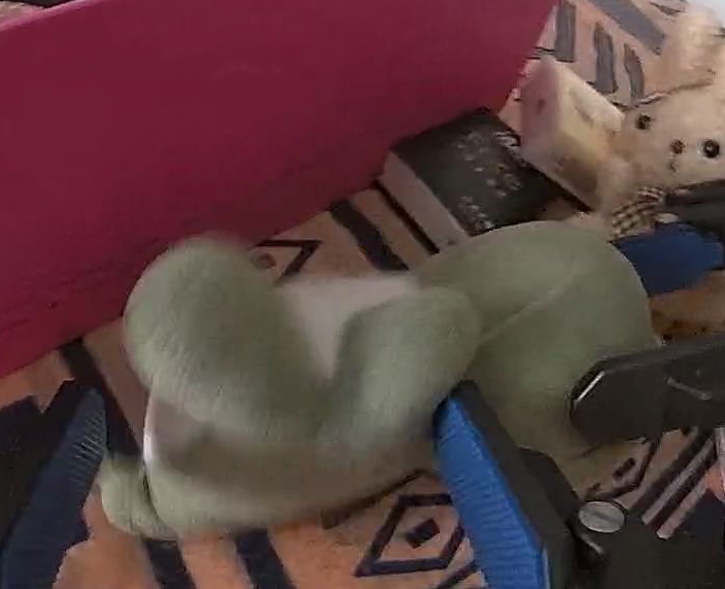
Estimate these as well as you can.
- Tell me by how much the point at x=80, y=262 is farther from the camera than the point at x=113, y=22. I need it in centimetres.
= 4.4
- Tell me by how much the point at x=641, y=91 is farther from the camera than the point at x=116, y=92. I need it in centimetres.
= 22.8
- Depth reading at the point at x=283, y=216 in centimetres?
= 19.4
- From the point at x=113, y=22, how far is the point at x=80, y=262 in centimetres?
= 6.4
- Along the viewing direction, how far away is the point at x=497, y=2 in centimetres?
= 18.6
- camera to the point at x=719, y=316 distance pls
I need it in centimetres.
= 20.1
